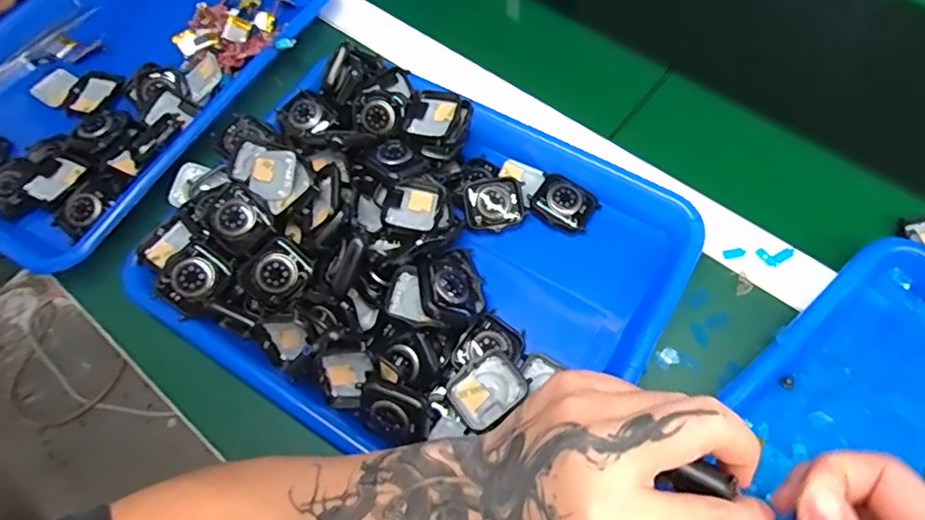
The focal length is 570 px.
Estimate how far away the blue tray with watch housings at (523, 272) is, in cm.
38.2
